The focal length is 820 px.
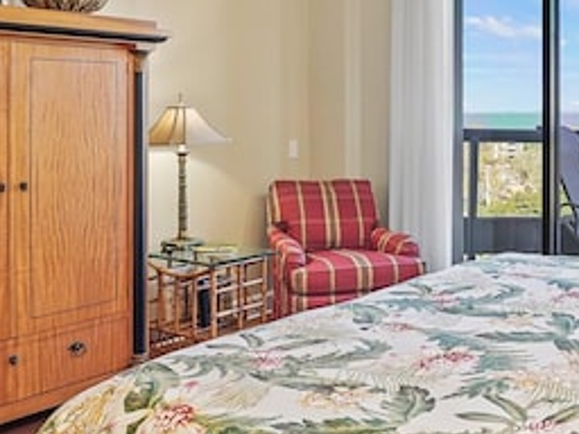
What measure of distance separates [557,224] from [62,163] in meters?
2.62

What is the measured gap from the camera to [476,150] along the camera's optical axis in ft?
15.6

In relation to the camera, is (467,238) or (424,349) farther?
(467,238)

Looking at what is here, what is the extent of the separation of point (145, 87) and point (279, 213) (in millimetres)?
1217

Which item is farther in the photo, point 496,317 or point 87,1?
point 87,1

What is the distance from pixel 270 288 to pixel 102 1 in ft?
5.73

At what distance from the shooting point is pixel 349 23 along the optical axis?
497 centimetres

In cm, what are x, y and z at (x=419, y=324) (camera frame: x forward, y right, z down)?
(216, 34, 28)

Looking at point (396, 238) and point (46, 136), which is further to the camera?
point (396, 238)

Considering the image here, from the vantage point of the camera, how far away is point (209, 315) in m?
4.08

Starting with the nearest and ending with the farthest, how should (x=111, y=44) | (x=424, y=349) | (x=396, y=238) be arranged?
(x=424, y=349)
(x=111, y=44)
(x=396, y=238)

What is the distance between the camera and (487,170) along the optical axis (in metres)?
4.76

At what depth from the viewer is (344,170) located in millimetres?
5063

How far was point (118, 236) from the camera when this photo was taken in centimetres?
362

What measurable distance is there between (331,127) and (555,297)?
113 inches

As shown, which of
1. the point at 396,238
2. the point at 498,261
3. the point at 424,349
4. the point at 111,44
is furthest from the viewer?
the point at 396,238

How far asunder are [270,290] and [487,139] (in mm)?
1522

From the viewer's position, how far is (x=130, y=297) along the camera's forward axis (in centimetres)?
369

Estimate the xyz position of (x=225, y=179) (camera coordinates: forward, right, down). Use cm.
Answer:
(472, -35, -22)

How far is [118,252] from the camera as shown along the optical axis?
3.63 m

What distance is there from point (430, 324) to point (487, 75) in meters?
2.83

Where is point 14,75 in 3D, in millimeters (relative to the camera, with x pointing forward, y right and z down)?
(3196, -999, -533)

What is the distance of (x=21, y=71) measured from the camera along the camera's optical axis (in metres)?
3.22
